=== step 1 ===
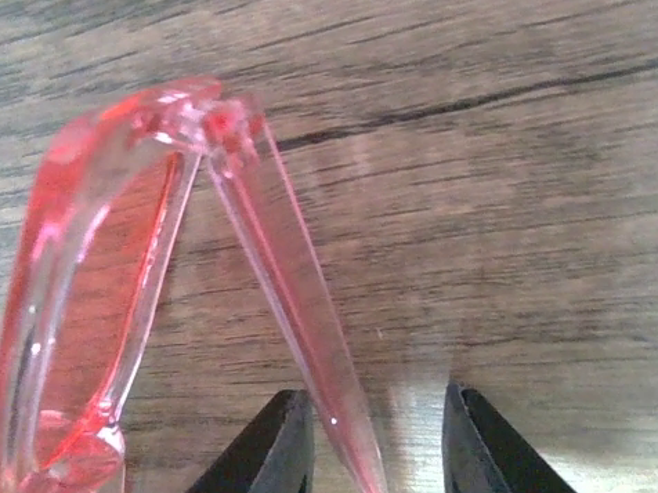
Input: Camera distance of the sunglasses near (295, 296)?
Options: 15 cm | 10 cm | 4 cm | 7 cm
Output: 10 cm
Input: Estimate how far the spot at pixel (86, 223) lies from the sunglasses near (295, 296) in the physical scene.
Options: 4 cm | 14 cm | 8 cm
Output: 4 cm
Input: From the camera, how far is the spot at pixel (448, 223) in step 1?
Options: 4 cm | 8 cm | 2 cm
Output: 8 cm
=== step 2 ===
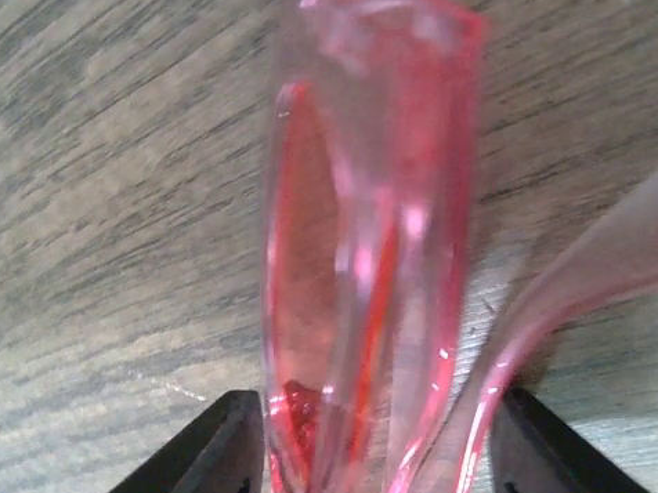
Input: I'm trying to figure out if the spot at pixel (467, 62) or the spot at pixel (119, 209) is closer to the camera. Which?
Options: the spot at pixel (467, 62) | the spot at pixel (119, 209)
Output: the spot at pixel (467, 62)
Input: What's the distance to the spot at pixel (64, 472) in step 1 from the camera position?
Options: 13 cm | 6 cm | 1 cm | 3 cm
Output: 13 cm
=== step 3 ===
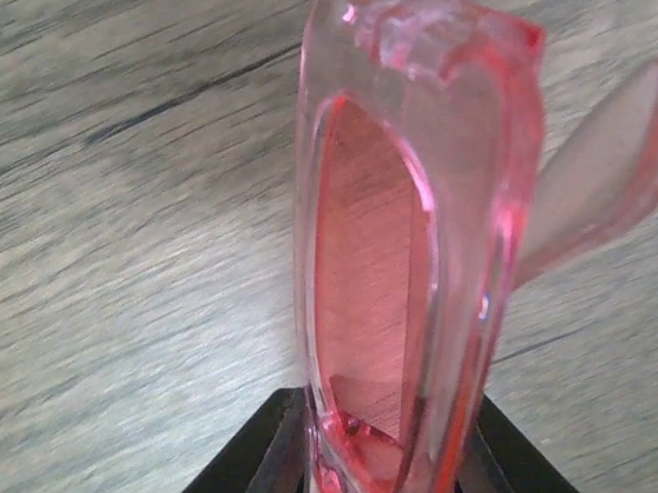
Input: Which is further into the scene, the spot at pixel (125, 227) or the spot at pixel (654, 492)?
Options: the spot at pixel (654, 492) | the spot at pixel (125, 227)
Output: the spot at pixel (654, 492)
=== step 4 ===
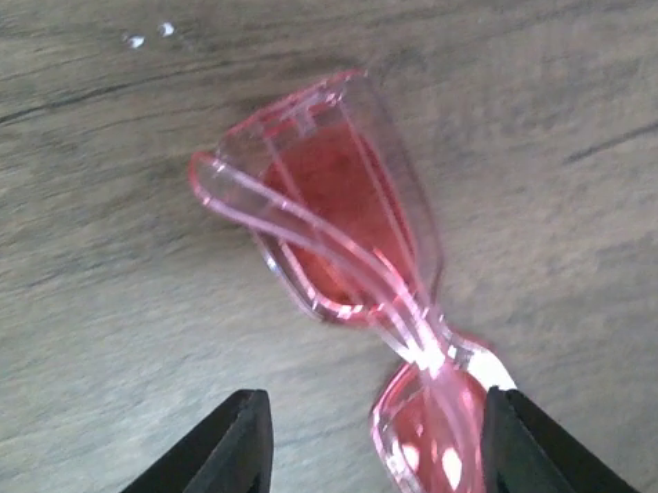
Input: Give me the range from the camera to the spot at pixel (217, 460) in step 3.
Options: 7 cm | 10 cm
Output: 7 cm
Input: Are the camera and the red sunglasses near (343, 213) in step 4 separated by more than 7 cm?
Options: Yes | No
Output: Yes
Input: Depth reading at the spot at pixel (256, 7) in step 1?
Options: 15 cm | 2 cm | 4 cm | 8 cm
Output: 8 cm
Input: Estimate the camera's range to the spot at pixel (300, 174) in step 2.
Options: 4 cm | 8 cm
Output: 8 cm
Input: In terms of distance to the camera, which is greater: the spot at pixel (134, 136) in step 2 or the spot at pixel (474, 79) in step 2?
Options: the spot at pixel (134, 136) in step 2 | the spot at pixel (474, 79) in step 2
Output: the spot at pixel (134, 136) in step 2
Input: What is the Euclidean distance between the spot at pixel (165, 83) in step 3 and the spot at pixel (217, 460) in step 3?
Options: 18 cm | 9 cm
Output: 9 cm
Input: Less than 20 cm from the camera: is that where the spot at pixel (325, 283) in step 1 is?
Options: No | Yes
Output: Yes
